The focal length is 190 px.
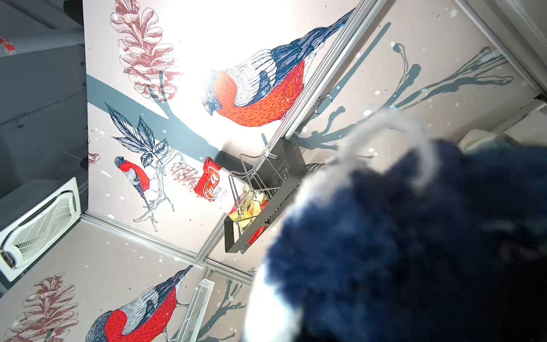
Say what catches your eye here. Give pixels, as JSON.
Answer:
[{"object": "blanket", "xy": [400, 236]}]

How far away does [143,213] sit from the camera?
0.832 metres

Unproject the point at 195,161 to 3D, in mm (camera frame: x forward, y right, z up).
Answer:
(663, -271, 24)

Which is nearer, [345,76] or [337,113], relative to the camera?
[345,76]

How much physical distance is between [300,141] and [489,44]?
45.0 centimetres

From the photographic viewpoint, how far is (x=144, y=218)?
0.850m

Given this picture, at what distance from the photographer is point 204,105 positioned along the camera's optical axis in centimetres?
54.5

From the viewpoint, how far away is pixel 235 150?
0.624 m

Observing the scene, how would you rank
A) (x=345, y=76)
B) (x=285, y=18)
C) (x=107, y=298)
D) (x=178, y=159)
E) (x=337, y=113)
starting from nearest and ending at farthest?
(x=285, y=18) < (x=345, y=76) < (x=337, y=113) < (x=178, y=159) < (x=107, y=298)

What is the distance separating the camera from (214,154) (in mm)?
641

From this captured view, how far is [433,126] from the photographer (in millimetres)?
512

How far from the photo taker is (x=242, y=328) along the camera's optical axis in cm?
6.1

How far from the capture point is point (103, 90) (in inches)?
21.19

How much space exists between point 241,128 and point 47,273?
34.29 inches

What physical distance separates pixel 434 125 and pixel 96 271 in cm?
126.4

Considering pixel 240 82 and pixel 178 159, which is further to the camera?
pixel 178 159

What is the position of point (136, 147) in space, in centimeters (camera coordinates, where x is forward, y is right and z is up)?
(64.7, -46.7, 6.7)

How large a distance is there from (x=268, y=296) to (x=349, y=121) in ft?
1.777
